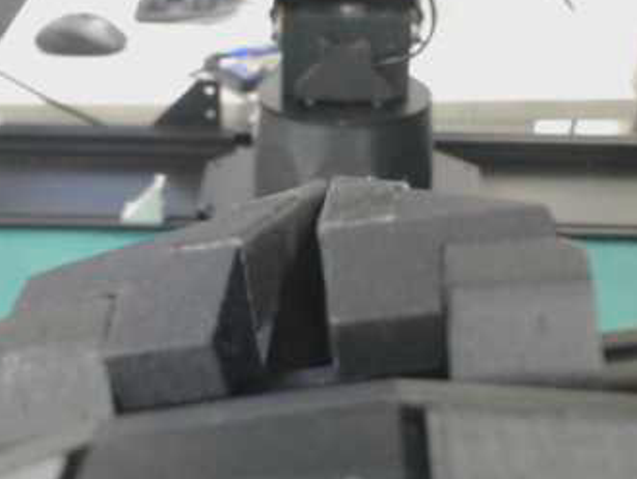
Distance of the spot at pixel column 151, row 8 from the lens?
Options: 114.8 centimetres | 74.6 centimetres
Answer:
114.8 centimetres
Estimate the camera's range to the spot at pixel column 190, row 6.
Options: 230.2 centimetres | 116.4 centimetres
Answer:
116.4 centimetres
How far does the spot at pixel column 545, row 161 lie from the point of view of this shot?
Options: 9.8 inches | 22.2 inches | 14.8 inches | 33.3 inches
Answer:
33.3 inches
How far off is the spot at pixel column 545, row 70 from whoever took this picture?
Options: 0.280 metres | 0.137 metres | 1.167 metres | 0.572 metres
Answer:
1.167 metres
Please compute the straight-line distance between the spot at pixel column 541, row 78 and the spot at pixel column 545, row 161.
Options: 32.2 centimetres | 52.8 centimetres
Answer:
32.2 centimetres
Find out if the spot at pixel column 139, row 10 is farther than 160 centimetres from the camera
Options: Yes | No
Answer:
No
